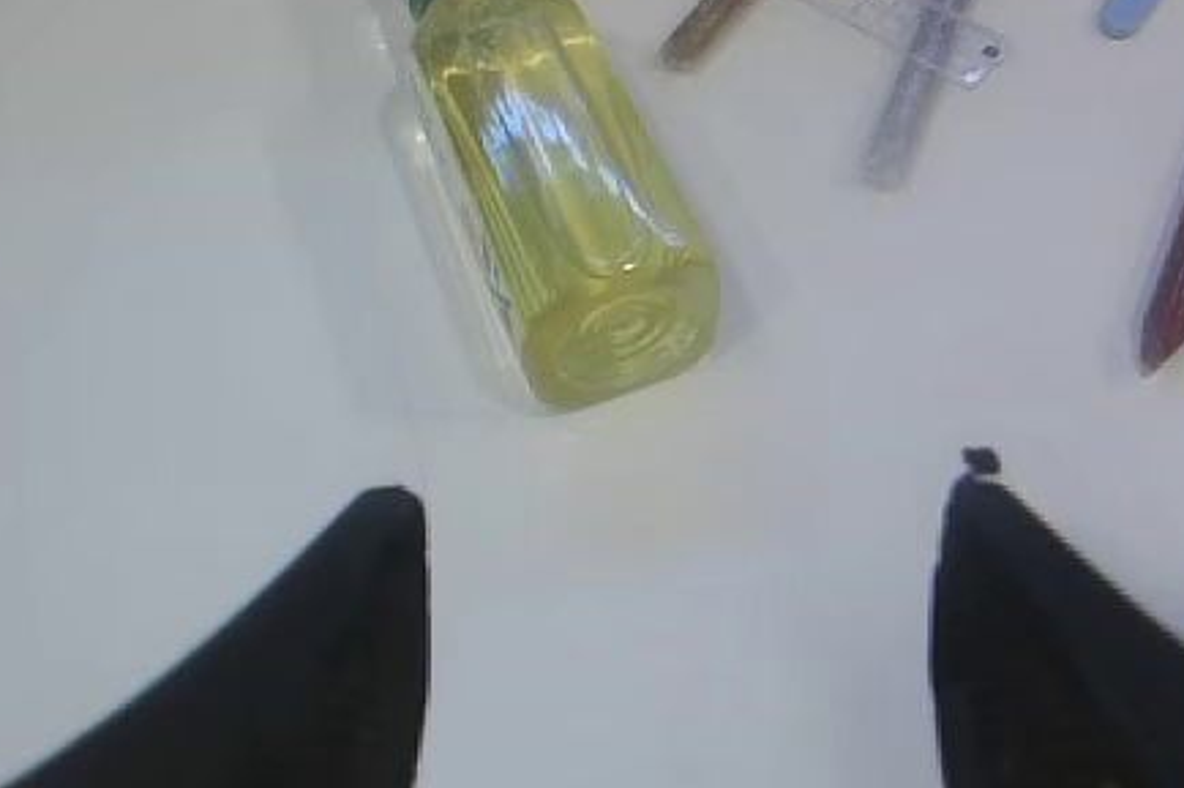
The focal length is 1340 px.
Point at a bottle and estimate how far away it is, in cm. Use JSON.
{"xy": [596, 260], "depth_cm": 36.9}
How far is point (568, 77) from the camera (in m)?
0.41
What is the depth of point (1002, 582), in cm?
9.8
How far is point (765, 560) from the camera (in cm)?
37.3
